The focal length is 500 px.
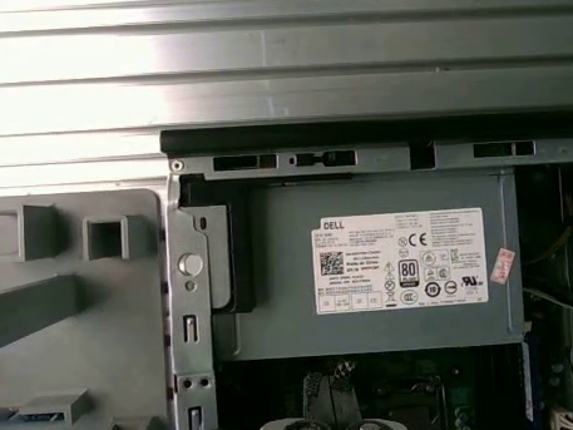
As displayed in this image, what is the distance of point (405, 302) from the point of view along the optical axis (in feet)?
0.723

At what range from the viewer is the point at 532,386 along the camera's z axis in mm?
334

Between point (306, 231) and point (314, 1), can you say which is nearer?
point (306, 231)

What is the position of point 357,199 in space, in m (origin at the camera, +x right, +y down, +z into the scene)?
(0.032, -0.007, 0.220)

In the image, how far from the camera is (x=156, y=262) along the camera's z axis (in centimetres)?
37.5

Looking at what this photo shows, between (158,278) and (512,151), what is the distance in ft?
0.864

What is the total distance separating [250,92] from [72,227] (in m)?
0.168

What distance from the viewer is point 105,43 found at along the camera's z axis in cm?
37.9

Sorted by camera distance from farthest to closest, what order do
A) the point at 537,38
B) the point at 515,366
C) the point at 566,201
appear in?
the point at 537,38 > the point at 515,366 > the point at 566,201

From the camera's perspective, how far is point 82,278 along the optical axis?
373 millimetres

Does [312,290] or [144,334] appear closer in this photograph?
[312,290]

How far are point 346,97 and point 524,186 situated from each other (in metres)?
0.151

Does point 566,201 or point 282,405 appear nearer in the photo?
point 566,201

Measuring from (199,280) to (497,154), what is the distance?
137mm

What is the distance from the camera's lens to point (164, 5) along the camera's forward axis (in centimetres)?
37.8

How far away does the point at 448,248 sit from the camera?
0.723 ft

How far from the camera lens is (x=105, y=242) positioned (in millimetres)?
352

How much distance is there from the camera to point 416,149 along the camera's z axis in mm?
213

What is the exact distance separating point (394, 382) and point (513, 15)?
29.4cm

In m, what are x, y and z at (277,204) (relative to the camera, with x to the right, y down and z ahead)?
(-0.004, -0.005, 0.220)

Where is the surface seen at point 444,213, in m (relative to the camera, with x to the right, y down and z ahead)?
(0.071, -0.001, 0.220)

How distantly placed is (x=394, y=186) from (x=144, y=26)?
0.848 ft

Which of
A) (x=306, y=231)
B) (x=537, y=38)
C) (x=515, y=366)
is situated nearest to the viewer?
(x=306, y=231)
